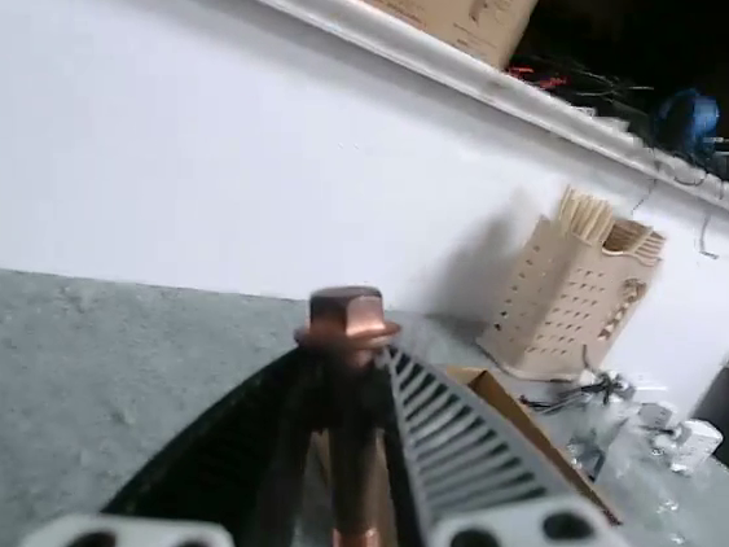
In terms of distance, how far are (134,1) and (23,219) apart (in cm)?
16.5

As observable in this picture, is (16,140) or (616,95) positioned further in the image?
(616,95)

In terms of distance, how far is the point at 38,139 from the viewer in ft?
1.256

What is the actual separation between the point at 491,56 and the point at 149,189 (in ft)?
1.044

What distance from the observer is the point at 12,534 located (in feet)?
0.801

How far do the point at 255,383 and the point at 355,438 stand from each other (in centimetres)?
2.5

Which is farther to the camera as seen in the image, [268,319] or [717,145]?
[717,145]

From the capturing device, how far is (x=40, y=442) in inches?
11.51

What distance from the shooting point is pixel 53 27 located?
0.356 metres

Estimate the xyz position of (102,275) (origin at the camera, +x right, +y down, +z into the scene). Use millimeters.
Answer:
(-201, 1, 451)

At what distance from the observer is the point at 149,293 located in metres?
0.458

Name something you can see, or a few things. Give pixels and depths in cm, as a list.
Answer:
- beige slotted holder (571, 293): 55.1 cm
- copper bolt (348, 327): 12.0 cm

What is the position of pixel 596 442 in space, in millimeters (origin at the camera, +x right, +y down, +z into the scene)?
(199, 145, 507)

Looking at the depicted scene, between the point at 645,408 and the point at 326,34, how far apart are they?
1.376ft

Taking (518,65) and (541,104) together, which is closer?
(541,104)

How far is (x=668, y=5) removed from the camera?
0.767m

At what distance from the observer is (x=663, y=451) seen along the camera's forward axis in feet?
1.698

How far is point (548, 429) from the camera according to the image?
0.505m
